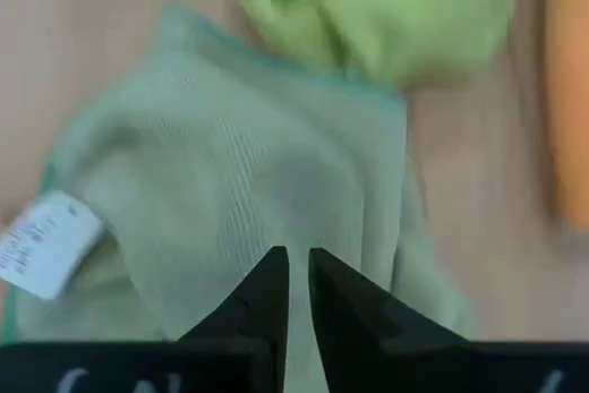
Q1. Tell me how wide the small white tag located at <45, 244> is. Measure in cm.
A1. 3.6

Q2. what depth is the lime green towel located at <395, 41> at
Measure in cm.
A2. 18.0

